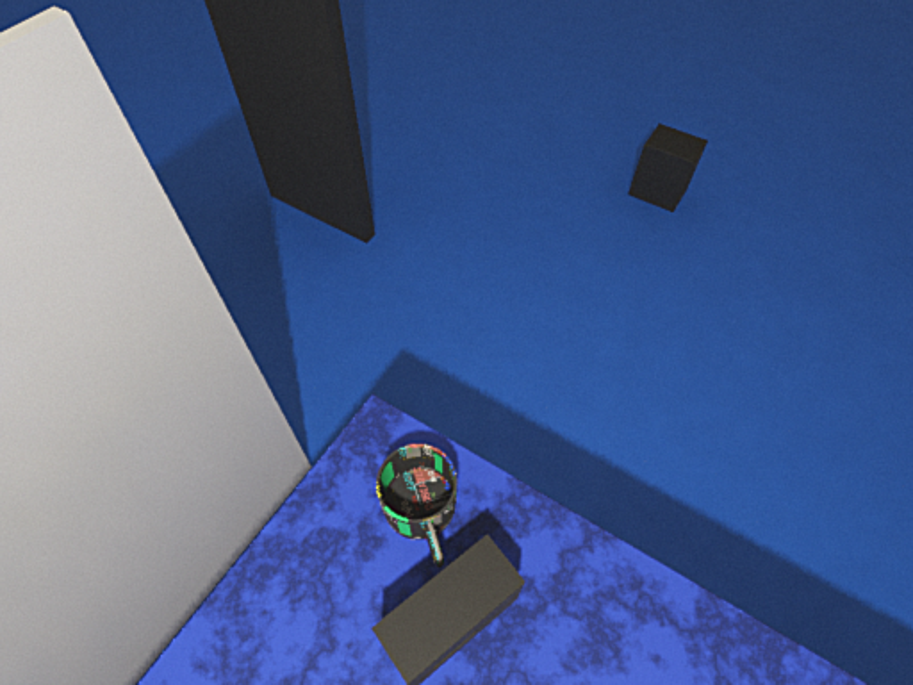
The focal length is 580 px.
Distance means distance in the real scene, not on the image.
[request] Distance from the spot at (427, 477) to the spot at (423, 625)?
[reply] 7.3 inches.
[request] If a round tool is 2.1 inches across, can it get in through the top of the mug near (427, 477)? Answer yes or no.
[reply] Yes.
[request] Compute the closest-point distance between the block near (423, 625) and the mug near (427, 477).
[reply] 0.5 inches.
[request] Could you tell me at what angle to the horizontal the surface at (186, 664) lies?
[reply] 0°.
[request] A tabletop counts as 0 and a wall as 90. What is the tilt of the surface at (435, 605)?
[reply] 0°.
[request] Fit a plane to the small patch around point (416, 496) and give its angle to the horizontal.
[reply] 0°.
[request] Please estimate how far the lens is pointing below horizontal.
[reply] 56°.
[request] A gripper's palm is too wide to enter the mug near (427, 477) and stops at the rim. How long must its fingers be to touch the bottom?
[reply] 2.4 inches.
